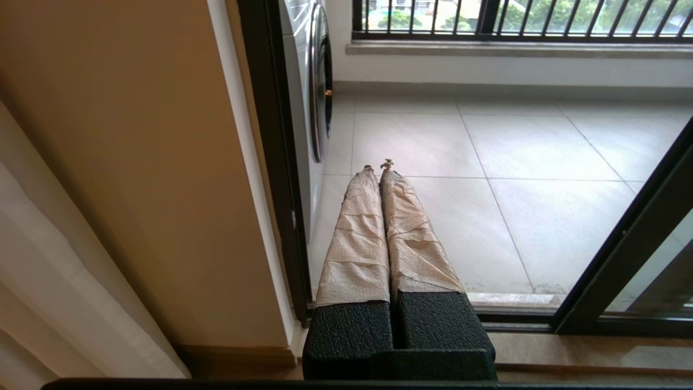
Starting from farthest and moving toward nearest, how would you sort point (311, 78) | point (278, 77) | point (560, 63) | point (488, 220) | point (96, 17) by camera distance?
point (560, 63) → point (488, 220) → point (311, 78) → point (278, 77) → point (96, 17)

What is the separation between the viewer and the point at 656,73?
6.145ft

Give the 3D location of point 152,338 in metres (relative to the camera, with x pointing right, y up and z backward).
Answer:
(-0.347, -0.245, -0.618)

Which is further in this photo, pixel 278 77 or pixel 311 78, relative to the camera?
pixel 311 78

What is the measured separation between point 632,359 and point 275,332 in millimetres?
888

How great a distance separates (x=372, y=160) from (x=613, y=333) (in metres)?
1.05

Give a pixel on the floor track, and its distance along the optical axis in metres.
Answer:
(520, 320), 0.957 metres

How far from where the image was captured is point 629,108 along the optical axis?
70.85 inches

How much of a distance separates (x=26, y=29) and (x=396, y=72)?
177.0cm

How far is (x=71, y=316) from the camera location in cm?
45.1

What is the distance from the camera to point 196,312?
67.5 cm

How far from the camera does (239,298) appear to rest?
64.5 centimetres

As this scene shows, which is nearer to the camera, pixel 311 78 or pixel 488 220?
pixel 311 78

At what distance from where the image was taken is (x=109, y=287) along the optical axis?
0.50 m

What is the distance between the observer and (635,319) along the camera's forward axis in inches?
35.76

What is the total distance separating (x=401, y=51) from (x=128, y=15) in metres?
1.69

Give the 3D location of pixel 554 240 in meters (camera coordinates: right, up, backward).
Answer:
(0.721, -0.143, -1.237)

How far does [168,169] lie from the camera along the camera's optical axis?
1.491ft
